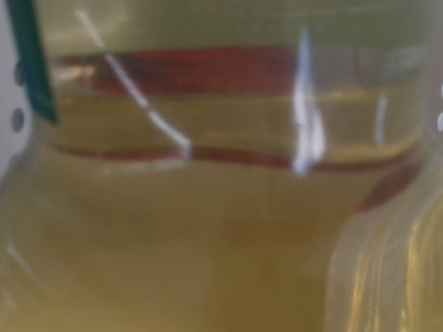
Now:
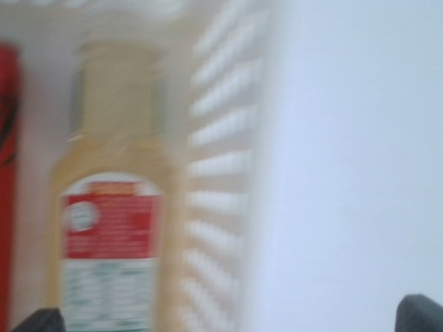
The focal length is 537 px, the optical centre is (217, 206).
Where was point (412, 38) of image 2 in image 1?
out of view
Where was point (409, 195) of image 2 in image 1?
out of view
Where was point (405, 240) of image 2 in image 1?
out of view
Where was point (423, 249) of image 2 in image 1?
out of view
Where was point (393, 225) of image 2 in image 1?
out of view
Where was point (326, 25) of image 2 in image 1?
out of view
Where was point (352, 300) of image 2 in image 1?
out of view
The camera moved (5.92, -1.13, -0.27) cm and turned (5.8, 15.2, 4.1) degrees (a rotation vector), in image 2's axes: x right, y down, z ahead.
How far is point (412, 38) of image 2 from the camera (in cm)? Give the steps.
Same point in image 1: out of view, so can't triangulate
Depth: about 31.6 cm
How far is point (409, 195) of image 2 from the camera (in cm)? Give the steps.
Same point in image 1: out of view, so can't triangulate
Depth: about 31.7 cm
